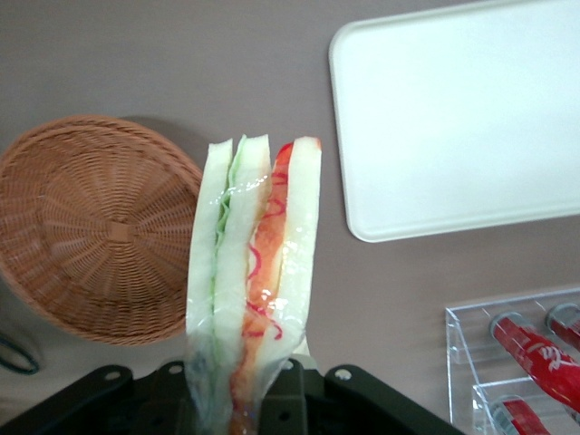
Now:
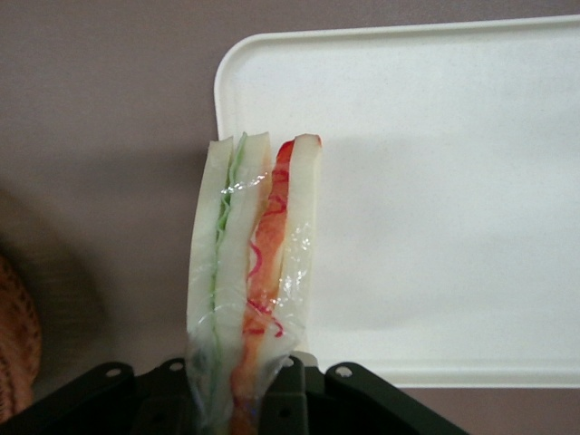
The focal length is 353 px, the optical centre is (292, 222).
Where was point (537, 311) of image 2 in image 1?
[526, 174]
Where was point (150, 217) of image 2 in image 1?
[288, 139]
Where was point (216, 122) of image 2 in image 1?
[329, 75]
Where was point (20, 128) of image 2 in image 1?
[209, 91]
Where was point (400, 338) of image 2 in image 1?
[445, 203]
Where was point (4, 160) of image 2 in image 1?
[197, 113]
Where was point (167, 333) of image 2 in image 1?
hidden
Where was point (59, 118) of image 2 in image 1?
[234, 82]
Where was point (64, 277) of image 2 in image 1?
hidden
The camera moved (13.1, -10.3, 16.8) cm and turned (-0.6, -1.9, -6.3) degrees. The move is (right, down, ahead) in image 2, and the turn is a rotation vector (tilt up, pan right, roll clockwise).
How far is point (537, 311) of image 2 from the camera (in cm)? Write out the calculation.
Match in image 1: (526, 174)
Lens distortion: small
Corrected for the turn = (526, 174) rotated by (0.6, 1.9, 6.3) degrees = (548, 196)
Parallax in y = 196 − 311 = -115 px
Pixels from centre = 196 − 222 = -26 px
Depth = (focal length × move down − pixels from centre × move ahead) / parallax = (353 × (-10.3) − (-26) × 16.8) / (-115) = (-3635.9 − (-436.8)) / (-115) = -3199.1 / (-115) = 27.8 cm
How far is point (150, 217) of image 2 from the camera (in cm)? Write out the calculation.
Match in image 1: (288, 139)
Lens distortion: small
Corrected for the turn = (288, 139) rotated by (0.6, 1.9, 6.3) degrees = (309, 136)
Parallax in x = 309 − 150 = 159 px
Pixels from centre = 309 − 292 = 17 px
Depth = (focal length × move right − pixels from centre × move ahead) / parallax = (353 × 13.1 − 17 × 16.8) / 159 = (4624.3 − 285.6) / 159 = 4338.7 / 159 = 27.3 cm
